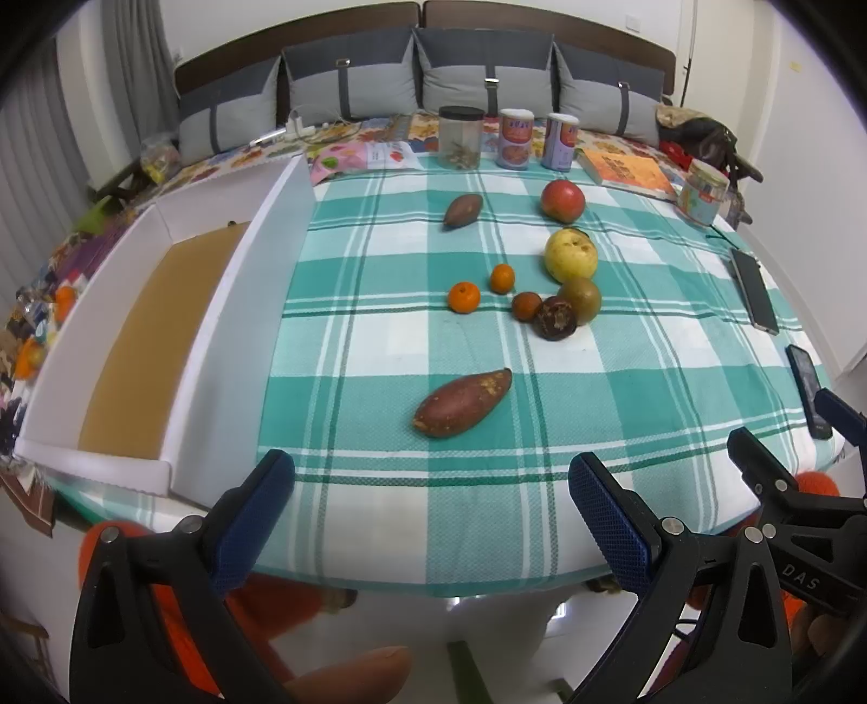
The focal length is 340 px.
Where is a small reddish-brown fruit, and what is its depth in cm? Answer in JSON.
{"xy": [526, 306], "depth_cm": 31.0}
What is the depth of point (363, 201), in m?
0.49
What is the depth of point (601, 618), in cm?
53.5
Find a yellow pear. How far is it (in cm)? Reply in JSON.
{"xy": [570, 255], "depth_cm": 32.8}
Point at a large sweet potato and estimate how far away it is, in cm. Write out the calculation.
Position in the image: (462, 402)
Edge pixels: (453, 380), (475, 425)
Size in pixels = sqrt((475 - 453)**2 + (425 - 380)**2) = 50 px
Physical size ~ 3.7 cm
Distance from the camera = focal length * physical size / size in pixels = 340 * 3.7 / 50 = 25.2 cm
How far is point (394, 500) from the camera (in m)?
0.23
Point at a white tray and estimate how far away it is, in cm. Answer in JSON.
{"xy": [228, 336], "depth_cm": 22.3}
